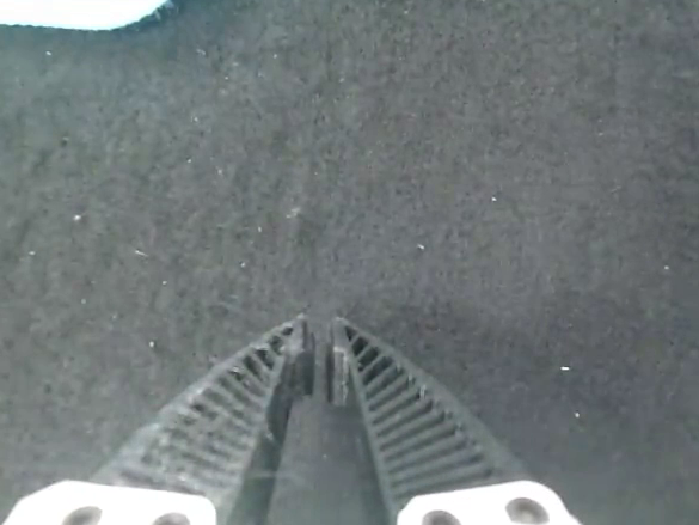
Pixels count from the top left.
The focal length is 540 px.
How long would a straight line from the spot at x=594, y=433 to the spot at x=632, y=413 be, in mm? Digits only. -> 11
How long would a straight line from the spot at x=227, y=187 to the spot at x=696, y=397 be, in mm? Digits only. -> 134
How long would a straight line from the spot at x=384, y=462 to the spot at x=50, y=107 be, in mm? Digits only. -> 134
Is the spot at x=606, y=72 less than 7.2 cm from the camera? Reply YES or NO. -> NO
